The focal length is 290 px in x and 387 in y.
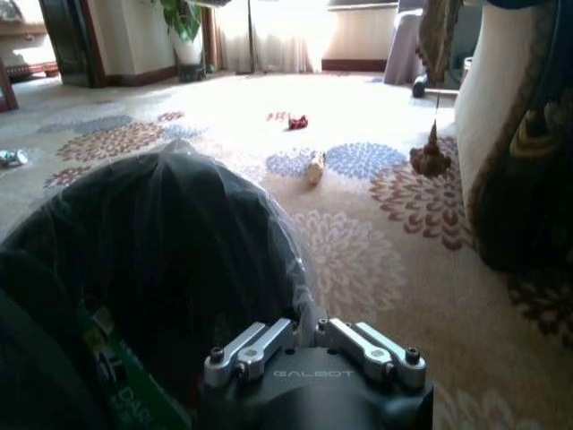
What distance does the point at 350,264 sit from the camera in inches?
30.94

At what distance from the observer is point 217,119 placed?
6.352 feet

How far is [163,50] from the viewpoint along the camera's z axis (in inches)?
132.45

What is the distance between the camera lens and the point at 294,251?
207 mm

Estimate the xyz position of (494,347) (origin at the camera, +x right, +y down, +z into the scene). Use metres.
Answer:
(0.407, 0.184, 0.578)

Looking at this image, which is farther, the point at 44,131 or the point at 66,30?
the point at 66,30

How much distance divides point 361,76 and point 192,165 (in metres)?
2.901

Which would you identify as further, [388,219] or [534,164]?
[388,219]

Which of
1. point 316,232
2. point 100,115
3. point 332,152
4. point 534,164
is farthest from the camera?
point 100,115

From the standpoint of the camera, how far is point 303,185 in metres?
1.143

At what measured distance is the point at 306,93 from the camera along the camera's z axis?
2.392 metres

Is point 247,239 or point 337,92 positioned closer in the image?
point 247,239

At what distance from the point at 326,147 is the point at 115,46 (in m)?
2.864

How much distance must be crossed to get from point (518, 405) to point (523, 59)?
51.1 cm

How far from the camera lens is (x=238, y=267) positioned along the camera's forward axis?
0.220 metres

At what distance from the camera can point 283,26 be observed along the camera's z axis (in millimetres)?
3223

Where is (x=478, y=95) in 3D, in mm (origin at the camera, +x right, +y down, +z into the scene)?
(585, -297, 899)

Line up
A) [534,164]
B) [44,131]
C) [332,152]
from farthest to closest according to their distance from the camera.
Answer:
1. [44,131]
2. [332,152]
3. [534,164]

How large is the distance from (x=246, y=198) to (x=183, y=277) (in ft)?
0.238

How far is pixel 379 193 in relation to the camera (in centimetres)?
106.7

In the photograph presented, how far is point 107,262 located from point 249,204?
11.6cm

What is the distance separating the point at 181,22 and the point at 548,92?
10.202 ft

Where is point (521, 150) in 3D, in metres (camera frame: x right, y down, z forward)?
(0.501, -0.118, 0.628)
